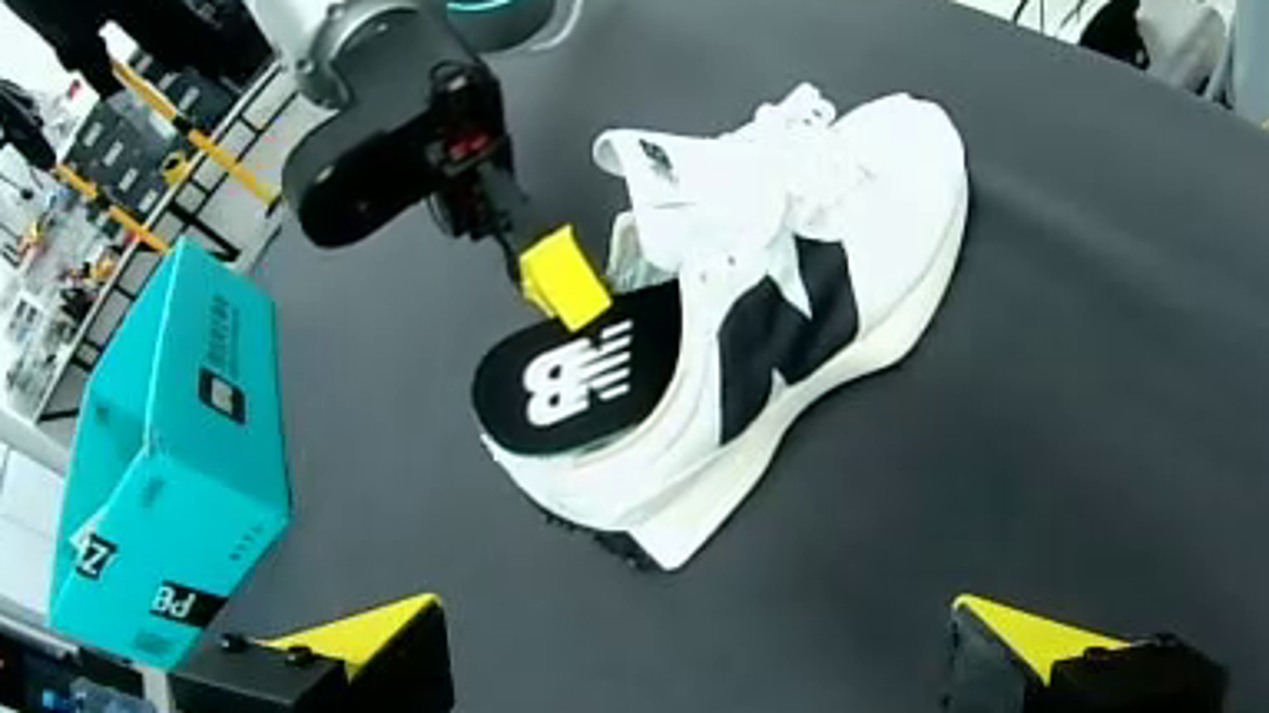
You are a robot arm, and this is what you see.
Prompt: A shout from the camera bounces off each object. Which of the insole or the teal shoebox sends its echo back quicker?
Response: the insole

Prompt: If a laser pointer's dot moved from the insole to the teal shoebox on a screen displaying this picture, would it travel left or right?
Response: left

Prompt: If a tool sweeps the teal shoebox rightward in the camera image, does the teal shoebox get closer to the insole?
Response: yes

Prompt: If the only one of the sneaker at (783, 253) and the teal shoebox left unmoved is the one nearest the lens, is the sneaker left unmoved?
Response: yes

Prompt: In a NumPy image array indexed as img[row, col] with row 0 at the top, is the row index of the teal shoebox smaller than that of the sneaker?
Response: no

Prompt: Viewed upside down, would the insole look higher in the photo than the sneaker?
Response: yes

